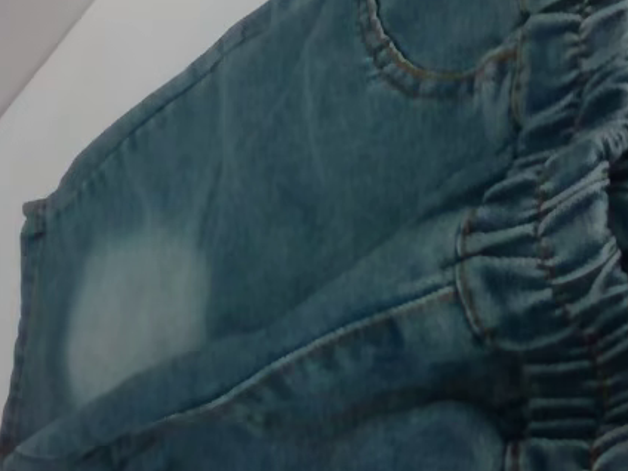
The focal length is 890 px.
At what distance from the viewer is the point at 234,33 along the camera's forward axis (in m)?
0.414

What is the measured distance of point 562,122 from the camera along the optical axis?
223mm

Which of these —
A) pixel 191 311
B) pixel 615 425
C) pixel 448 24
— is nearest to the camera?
pixel 615 425

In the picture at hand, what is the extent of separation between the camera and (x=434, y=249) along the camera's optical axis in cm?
24.1

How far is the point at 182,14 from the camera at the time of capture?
1.639 ft

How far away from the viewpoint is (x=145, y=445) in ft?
1.237

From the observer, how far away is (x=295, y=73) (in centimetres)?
36.0

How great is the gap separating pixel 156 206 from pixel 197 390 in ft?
0.492

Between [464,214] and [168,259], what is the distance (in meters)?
0.230

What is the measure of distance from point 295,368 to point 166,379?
0.287 ft

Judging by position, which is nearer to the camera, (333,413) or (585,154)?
(585,154)

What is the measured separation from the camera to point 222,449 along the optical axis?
34.6cm

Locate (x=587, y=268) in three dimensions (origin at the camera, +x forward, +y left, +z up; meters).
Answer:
(0.201, -0.062, -0.008)

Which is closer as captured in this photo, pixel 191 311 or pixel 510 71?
pixel 510 71

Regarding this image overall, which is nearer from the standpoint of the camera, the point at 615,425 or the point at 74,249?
the point at 615,425

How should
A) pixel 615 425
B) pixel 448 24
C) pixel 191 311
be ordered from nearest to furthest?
1. pixel 615 425
2. pixel 448 24
3. pixel 191 311

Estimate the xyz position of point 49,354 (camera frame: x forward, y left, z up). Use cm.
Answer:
(54.9, 15.8, -7.2)

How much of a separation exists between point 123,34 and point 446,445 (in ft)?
1.330

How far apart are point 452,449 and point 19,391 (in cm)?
40.6

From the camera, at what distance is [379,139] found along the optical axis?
30.5 centimetres

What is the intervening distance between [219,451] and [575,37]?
0.207 meters

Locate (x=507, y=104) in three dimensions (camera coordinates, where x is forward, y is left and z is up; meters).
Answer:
(0.245, -0.053, 0.036)

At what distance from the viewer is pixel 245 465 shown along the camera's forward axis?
13.21 inches
